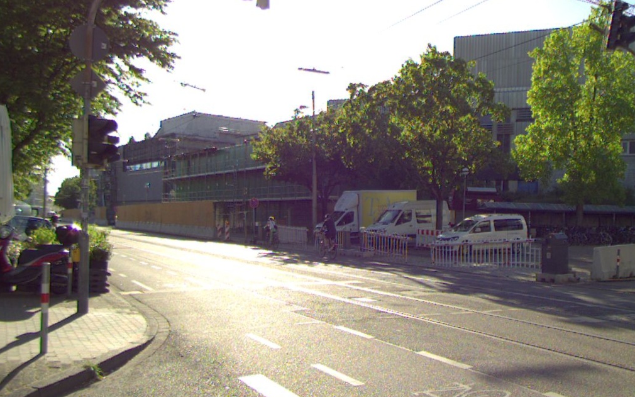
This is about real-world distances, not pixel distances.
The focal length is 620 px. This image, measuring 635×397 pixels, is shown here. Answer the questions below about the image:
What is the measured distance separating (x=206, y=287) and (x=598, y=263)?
1223 centimetres

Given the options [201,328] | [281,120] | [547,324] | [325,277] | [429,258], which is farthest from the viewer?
[281,120]

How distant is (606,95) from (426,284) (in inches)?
1257

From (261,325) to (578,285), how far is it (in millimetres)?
10302

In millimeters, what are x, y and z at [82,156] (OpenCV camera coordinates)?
(-3613, -616, 9800)

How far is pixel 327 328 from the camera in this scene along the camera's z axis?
8510 mm

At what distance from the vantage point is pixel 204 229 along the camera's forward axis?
51.2 meters

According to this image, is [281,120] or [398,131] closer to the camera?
[398,131]

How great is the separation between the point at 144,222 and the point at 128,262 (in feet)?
174

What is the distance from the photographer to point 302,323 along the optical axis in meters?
9.16

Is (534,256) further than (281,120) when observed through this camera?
No

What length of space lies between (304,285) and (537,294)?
16.9 ft

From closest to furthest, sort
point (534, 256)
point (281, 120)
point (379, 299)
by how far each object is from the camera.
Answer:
point (379, 299)
point (534, 256)
point (281, 120)

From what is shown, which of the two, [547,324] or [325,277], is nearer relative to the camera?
[547,324]

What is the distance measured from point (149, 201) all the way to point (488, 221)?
48.2 meters

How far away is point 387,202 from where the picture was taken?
35278 mm

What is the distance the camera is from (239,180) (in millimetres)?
62736

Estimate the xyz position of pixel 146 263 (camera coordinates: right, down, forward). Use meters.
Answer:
(-5.30, 1.97, 19.51)

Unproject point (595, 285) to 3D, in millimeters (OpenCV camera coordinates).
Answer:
(7418, 2233, 16102)

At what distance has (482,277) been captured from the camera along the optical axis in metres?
17.1

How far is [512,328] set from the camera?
8.70 m

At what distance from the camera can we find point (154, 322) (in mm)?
9397

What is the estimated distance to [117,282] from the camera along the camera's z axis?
1482 centimetres
